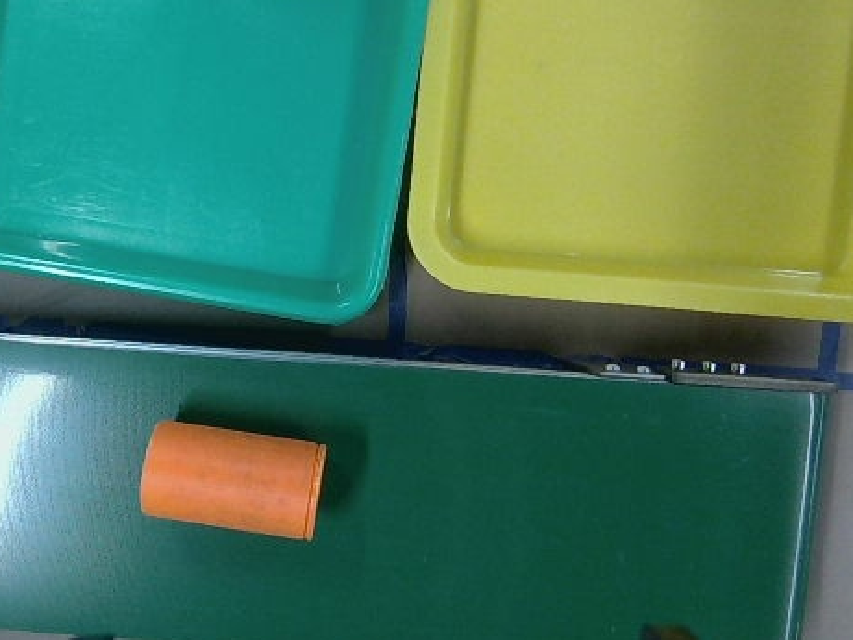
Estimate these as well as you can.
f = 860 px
Vertical direction of the yellow tray at x=657, y=119 from the labelled orange cylinder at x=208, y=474 in the frame: up
Which way the labelled orange cylinder moves to reach the yellow tray at x=657, y=119, left or right in the image: right.
